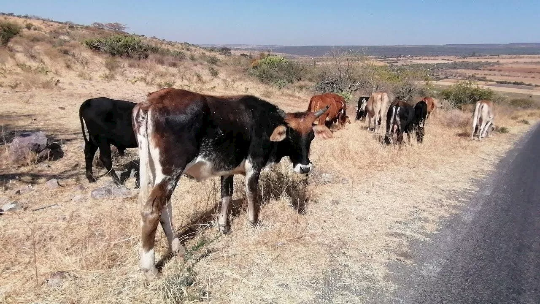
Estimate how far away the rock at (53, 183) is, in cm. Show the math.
Edge pixels: (46, 185), (59, 183)
Physical size ≈ 22.8 cm
Size in pixels = sqrt((59 - 46)^2 + (185 - 183)^2) = 13 px
Focal length ≈ 310 px
Distance = focal length * physical size / size in pixels = 310 * 22.8 / 13 = 543.7 cm
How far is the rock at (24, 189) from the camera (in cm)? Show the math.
Edge pixels: (15, 193), (33, 186)
Physical size ≈ 30.2 cm
Size in pixels = sqrt((33 - 15)^2 + (193 - 186)^2) = 19 px
Distance = focal length * physical size / size in pixels = 310 * 30.2 / 19 = 492.7 cm
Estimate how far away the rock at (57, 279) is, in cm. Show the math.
Edge pixels: (46, 279), (67, 279)
Physical size ≈ 18.7 cm
Size in pixels = 67 - 46 = 21 px
Distance = focal length * physical size / size in pixels = 310 * 18.7 / 21 = 276.0 cm
